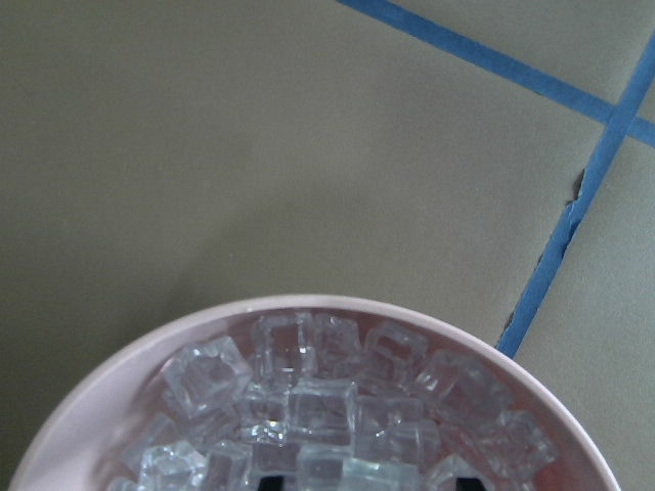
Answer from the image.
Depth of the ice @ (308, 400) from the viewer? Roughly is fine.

18 cm

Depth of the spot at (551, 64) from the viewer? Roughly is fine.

23 cm

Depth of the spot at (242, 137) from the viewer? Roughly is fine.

24 cm

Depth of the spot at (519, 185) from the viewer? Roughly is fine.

23 cm

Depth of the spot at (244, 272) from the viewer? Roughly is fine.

24 cm

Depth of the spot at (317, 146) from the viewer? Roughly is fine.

24 cm

